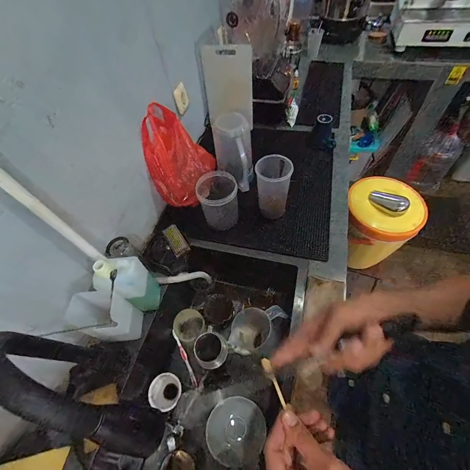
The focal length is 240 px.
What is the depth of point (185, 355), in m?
0.716
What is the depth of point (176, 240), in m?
0.704
